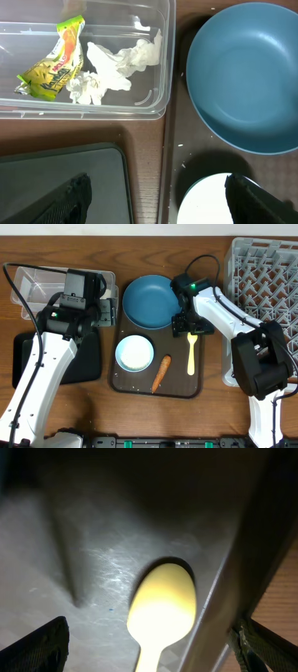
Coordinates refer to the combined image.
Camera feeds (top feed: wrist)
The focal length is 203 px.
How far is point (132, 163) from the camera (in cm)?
28.8
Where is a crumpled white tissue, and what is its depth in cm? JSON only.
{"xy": [114, 69], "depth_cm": 25.7}
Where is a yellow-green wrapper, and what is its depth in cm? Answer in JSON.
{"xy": [54, 65], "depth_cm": 25.9}
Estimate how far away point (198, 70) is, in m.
0.29
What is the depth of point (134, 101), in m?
0.29
